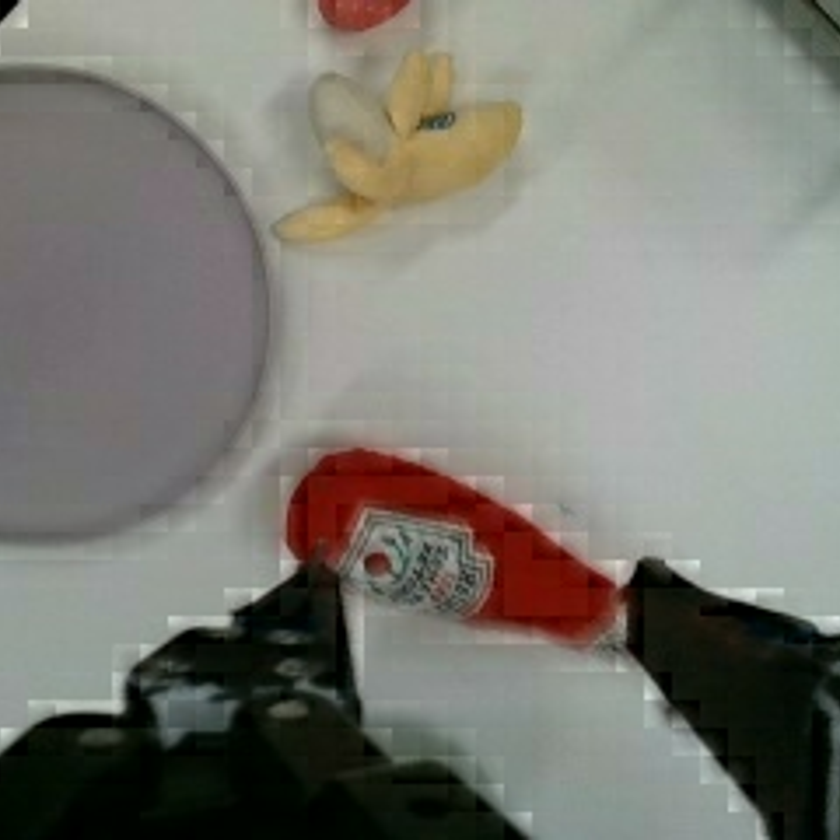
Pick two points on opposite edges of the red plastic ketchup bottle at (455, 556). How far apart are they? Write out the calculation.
True size ≈ 6.8 cm
Endpoints: (434, 610), (482, 490)
Size in the image = √((482 − 434)² + (610 − 490)²) = 129 px
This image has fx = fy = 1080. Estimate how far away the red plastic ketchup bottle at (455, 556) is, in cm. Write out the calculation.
Distance = focal length × true size / size in the image = 1080 × 6.8 / 129 = 56.9 cm
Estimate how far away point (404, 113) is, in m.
0.56
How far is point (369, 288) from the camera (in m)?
0.58
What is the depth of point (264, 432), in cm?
57.7
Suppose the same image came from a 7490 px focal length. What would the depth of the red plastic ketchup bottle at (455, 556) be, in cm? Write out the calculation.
Distance = focal length × true size / size in the image = 7490 × 6.8 / 129 = 394.8 cm
